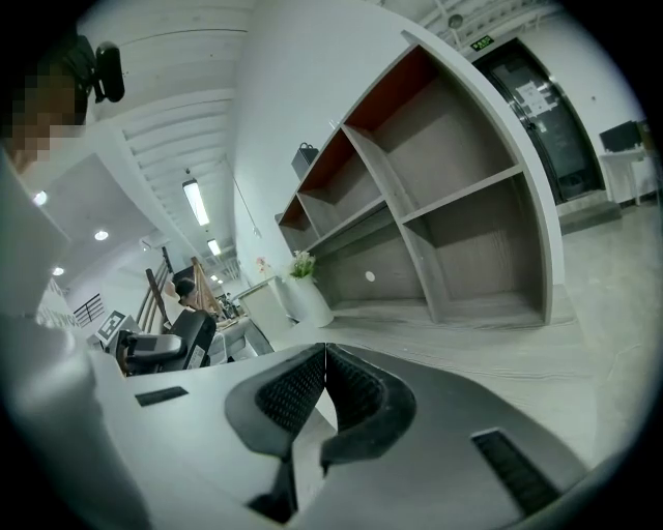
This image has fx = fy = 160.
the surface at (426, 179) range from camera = 0.332 meters
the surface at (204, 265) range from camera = 3.865 meters
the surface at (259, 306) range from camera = 1.353 meters
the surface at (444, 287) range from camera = 0.387 meters
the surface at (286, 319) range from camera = 1.446 meters
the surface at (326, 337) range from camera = 0.551 meters
